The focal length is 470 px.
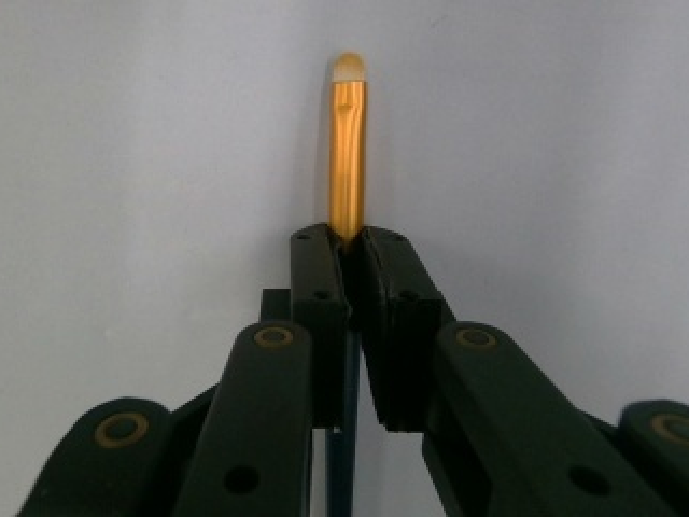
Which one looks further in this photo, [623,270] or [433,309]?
[623,270]

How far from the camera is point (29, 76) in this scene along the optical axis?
0.091 m

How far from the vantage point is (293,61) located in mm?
96

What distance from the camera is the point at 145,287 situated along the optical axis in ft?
0.344

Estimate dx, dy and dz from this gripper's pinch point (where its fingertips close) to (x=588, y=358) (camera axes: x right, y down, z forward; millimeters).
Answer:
(60, 18, 6)

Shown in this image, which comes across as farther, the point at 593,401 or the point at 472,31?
the point at 593,401

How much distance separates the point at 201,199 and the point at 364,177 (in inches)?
1.43

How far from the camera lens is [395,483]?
4.89 inches

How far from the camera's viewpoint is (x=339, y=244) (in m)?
0.093

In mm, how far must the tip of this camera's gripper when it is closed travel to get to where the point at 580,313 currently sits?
57

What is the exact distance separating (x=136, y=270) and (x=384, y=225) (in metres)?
0.058

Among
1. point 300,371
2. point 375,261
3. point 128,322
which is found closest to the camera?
point 300,371

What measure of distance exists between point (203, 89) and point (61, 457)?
0.244ft

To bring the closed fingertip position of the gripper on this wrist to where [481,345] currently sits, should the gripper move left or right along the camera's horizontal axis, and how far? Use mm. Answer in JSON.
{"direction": "right", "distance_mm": 20}

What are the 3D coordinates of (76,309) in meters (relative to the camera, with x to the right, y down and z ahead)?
(-0.064, 0.012, 0.105)

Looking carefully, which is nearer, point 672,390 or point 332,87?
point 332,87

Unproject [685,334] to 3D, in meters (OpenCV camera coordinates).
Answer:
(0.081, 0.018, 0.119)

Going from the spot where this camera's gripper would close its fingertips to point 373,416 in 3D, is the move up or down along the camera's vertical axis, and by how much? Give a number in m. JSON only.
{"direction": "down", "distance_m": 0.030}

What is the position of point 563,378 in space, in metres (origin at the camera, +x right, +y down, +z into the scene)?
(0.053, 0.029, 0.120)

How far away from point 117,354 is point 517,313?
0.097 metres

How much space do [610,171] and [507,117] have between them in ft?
0.086

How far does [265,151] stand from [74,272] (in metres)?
0.053

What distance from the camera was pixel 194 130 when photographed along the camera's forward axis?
3.82 inches

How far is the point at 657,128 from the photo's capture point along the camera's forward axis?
106 millimetres

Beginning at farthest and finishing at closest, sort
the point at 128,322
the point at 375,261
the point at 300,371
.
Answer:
1. the point at 128,322
2. the point at 375,261
3. the point at 300,371

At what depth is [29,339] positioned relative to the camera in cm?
10.6

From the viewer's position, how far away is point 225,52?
94mm
